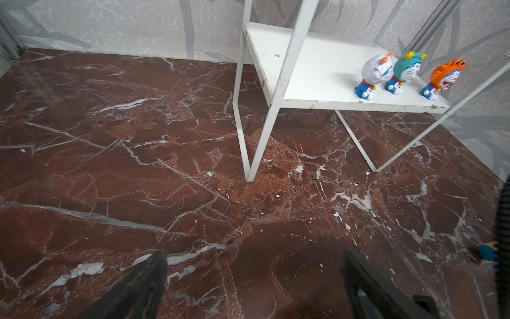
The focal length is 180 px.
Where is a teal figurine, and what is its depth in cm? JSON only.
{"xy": [406, 69], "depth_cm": 22.9}
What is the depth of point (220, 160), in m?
0.332
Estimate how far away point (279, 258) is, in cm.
25.6
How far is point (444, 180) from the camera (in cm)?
42.2
